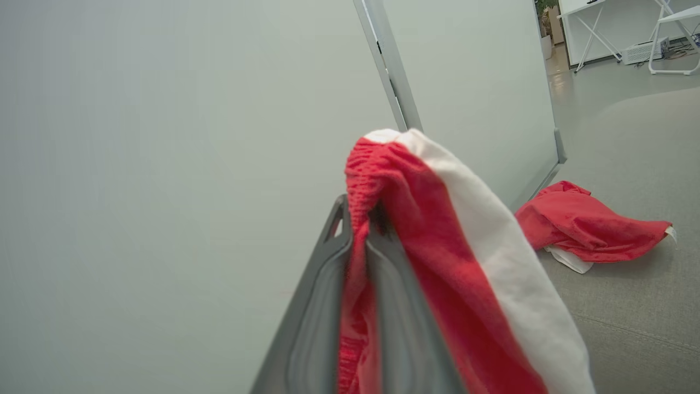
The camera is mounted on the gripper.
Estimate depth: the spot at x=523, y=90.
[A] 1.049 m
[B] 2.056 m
[A] 1.049 m

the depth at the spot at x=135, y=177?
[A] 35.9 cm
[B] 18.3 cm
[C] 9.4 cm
[A] 35.9 cm

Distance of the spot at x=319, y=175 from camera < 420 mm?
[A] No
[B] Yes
[A] No

